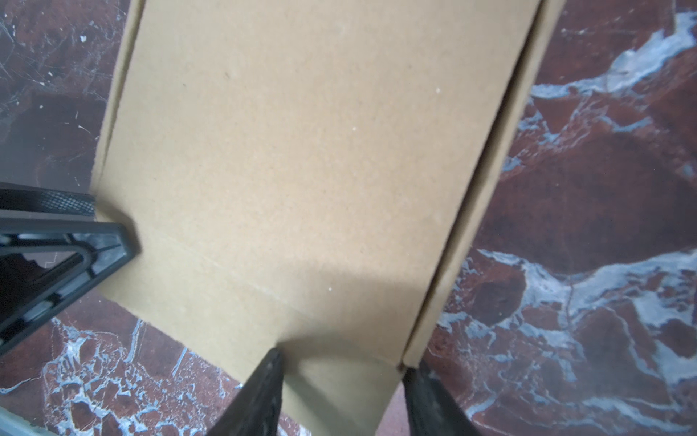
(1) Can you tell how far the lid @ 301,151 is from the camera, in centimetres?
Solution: approximately 8.6cm
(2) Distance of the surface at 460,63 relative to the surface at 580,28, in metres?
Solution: approximately 0.090m
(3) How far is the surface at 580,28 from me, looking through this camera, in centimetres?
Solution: approximately 10.9cm
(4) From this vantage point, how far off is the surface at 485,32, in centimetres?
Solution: approximately 6.8cm
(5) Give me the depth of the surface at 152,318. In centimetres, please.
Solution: approximately 11.3cm
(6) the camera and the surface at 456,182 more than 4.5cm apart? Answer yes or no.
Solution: yes
